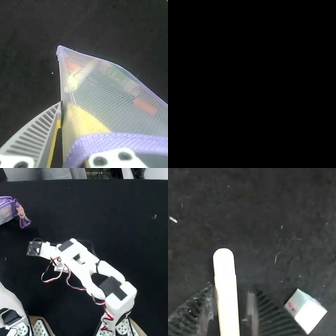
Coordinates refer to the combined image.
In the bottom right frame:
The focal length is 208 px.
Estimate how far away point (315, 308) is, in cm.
12.5
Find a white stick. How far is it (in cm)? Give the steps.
Position in the image: (225, 281)
Edge pixels: (217, 313), (238, 312)
Apparent size = √((238 − 217)² + (313 − 312)²) = 21 px
True size ≈ 1.2 cm
Depth = focal length × true size ÷ apparent size = 208 × 1.2 ÷ 21 = 11.9 cm
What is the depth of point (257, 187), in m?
0.114
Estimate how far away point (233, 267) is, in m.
0.124
